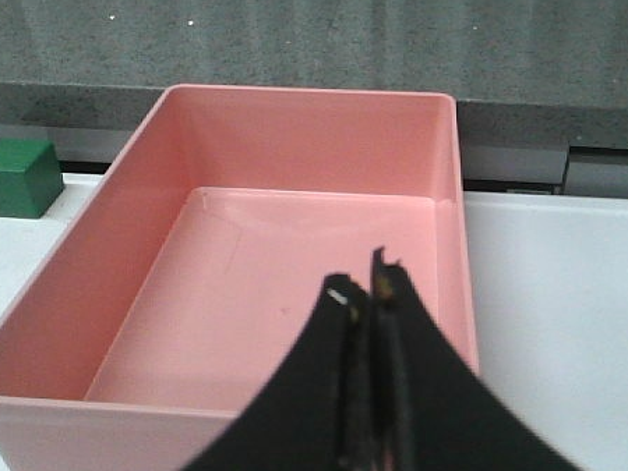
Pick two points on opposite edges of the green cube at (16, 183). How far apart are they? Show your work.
Actual span ≈ 6.6 cm
Endpoints: (15, 217), (19, 140)
Span in the image = sqrt((19 - 15)^2 + (217 - 140)^2) = 77 px
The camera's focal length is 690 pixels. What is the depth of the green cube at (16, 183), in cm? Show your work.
Depth = focal length * actual span / span in the image = 690 * 6.6 / 77 = 59.1 cm
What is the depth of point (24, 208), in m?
0.584
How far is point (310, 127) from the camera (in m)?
0.578
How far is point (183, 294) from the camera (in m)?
0.502
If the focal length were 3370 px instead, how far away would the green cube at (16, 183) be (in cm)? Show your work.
Depth = focal length * actual span / span in the image = 3370 * 6.6 / 77 = 288.9 cm
